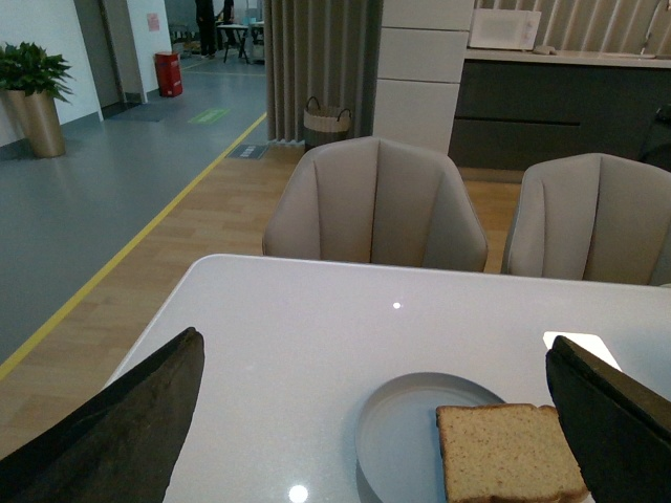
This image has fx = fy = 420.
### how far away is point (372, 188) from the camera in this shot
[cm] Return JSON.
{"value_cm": 89.8}

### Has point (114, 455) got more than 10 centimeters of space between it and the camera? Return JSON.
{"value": false}

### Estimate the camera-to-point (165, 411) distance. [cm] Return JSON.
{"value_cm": 8.1}

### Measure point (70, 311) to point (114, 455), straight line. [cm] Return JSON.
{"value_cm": 203.1}

